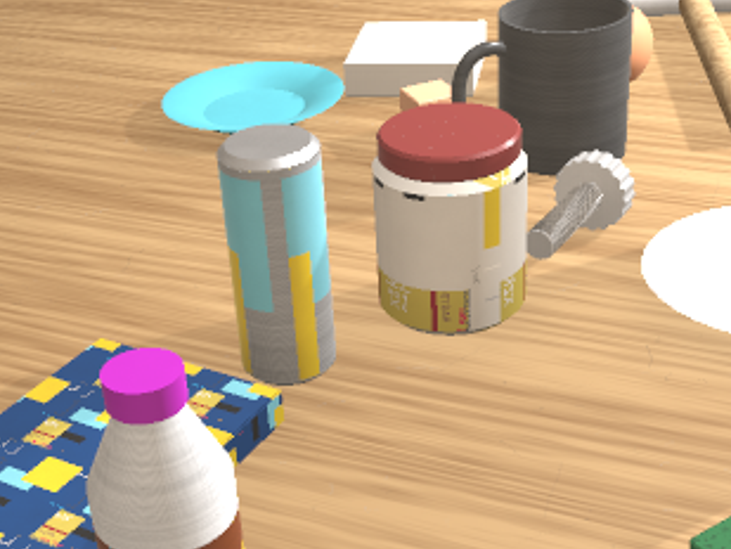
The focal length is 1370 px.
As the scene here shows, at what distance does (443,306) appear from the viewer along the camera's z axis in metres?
0.766

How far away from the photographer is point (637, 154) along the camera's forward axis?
0.978 meters

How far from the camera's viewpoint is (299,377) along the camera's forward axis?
739mm

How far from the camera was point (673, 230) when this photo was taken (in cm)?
83.8

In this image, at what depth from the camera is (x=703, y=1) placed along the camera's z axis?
1.172m

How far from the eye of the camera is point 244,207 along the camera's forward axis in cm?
69.2

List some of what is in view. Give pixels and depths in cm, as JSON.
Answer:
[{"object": "hammer", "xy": [713, 39], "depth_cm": 109.4}, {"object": "mug", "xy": [561, 74], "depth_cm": 92.1}]

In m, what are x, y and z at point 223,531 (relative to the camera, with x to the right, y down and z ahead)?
(-0.052, 0.094, 0.494)

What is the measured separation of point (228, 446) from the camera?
67.2cm

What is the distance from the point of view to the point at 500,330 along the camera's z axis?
2.573ft
